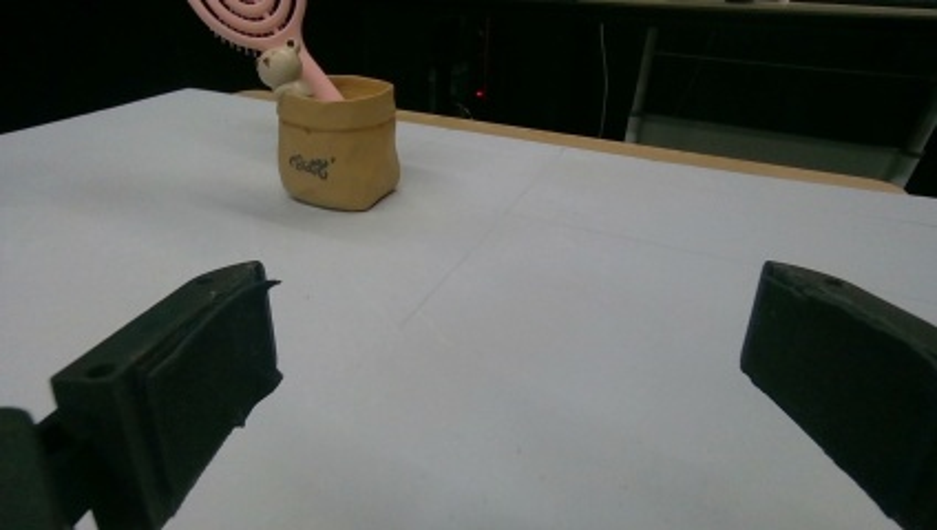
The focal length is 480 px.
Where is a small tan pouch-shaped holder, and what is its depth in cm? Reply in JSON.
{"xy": [339, 164], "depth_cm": 31.2}
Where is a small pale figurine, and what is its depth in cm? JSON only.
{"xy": [277, 60], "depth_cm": 29.4}
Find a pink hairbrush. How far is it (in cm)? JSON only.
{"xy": [259, 25], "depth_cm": 29.6}
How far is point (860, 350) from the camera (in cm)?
6.7
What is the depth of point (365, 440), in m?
0.177
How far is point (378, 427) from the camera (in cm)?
18.2
